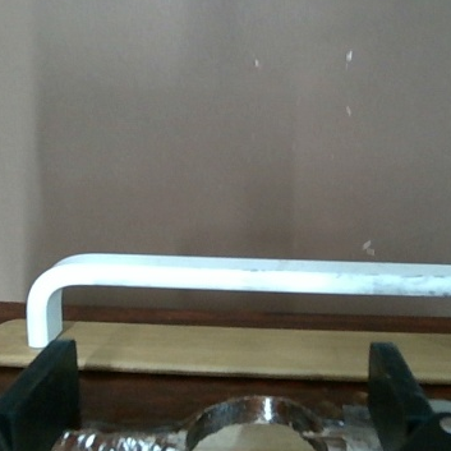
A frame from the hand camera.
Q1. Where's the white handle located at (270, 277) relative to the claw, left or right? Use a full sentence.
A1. Aligning the TCP with the white handle located at (270, 277) requires a shift to the right.

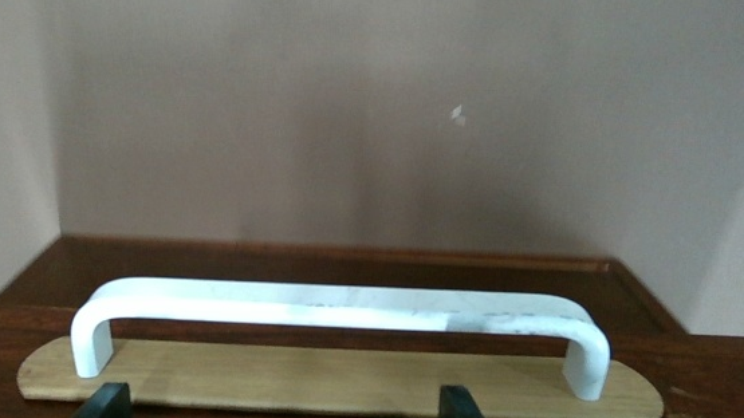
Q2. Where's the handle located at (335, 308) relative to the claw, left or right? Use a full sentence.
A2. Aligning the TCP with the handle located at (335, 308) requires a shift to the right.

